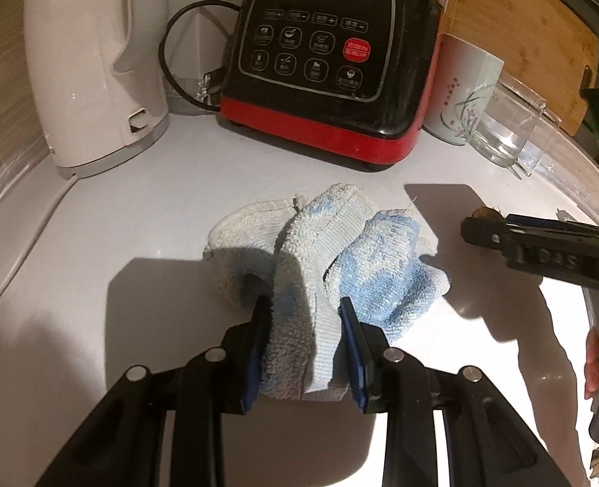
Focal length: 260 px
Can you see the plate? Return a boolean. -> False
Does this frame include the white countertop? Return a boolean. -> True
